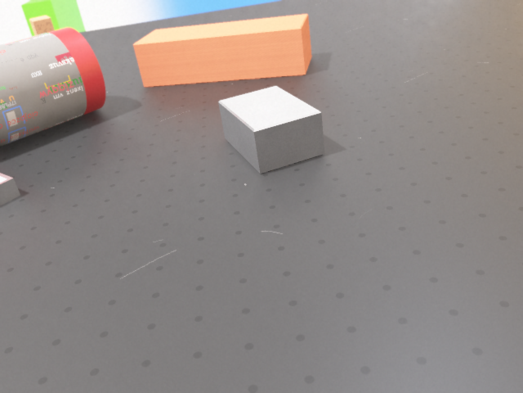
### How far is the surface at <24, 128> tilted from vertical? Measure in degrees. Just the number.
40

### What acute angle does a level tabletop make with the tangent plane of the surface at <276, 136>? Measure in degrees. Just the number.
90

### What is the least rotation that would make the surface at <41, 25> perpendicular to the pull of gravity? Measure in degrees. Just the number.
90

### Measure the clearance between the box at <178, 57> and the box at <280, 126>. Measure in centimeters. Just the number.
9

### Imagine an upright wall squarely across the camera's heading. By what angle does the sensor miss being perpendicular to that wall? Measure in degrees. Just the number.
61

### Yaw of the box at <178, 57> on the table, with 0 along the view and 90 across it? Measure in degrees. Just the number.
75

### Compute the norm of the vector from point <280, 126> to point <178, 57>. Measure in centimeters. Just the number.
18

